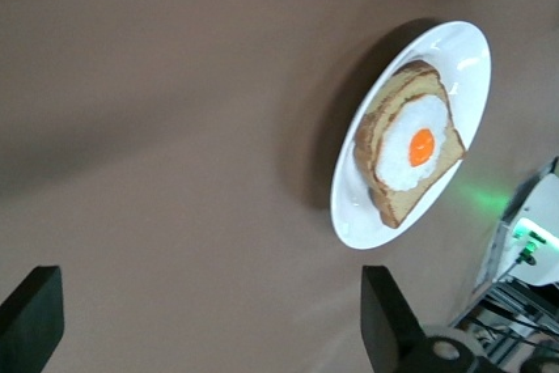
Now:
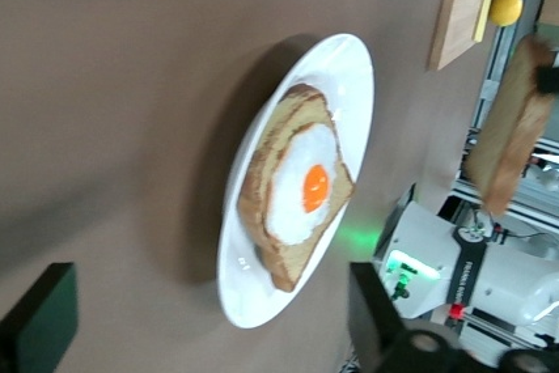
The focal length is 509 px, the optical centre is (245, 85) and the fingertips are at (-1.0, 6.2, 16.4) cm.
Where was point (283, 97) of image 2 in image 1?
[397, 71]
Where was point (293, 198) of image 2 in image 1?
[400, 153]
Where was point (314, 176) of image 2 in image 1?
[421, 137]
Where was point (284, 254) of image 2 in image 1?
[391, 197]
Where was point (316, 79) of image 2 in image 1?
[432, 57]
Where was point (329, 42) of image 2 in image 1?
[443, 28]
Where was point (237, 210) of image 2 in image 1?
[353, 157]
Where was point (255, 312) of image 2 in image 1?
[363, 239]
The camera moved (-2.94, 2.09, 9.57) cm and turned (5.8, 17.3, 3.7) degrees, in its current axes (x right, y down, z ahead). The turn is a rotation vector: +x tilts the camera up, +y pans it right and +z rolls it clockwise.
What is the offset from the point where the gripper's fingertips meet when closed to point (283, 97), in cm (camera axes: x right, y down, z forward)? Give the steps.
Same point in image 1: (397, 71)
Lens distortion: small
With the camera's turn undone = (397, 71) rotated by (-5.8, -17.3, -3.7) degrees = (240, 118)
Disparity in x = 240 − 283 = -43 px
Pixels from centre = 240 − 245 = -5 px
Depth = (focal length × move right − pixels from centre × move ahead) / disparity = (509 × (-2.94) − (-5) × 9.57) / (-43) = (-1496.46 − (-47.85)) / (-43) = -1448.61 / (-43) = 33.7 cm
Right of the camera = (x − centre x) × depth / focal length = (283 − 245) × 33.7 / 509 = 2.5 cm
Down from the camera = (y − centre y) × depth / focal length = (97 − 85) × 33.7 / 509 = 0.8 cm
Offset = (right, down, depth) − fingertips = (2.5, 0.8, 33.7) − (-1.0, 6.2, 16.4) = (3.5, -5.4, 17.3) cm
Would closing now pinch that exact spot? no
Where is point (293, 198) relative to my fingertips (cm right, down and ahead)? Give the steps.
Same point in image 1: (400, 153)
Lens distortion: small
With the camera's turn undone = (400, 153) rotated by (-5.8, -17.3, -3.7) degrees = (249, 197)
Disparity in x = 249 − 293 = -44 px
Pixels from centre = 249 − 245 = 4 px
Depth = (focal length × move right − pixels from centre × move ahead) / disparity = (509 × (-2.94) − 4 × 9.57) / (-44) = (-1496.46 − 38.28) / (-44) = -1534.74 / (-44) = 34.9 cm
Right of the camera = (x − centre x) × depth / focal length = (293 − 245) × 34.9 / 509 = 3.3 cm
Down from the camera = (y − centre y) × depth / focal length = (198 − 85) × 34.9 / 509 = 7.7 cm
Offset = (right, down, depth) − fingertips = (3.3, 7.7, 34.9) − (-1.0, 6.2, 16.4) = (4.3, 1.5, 18.5) cm
Would closing now pinch that exact spot? no
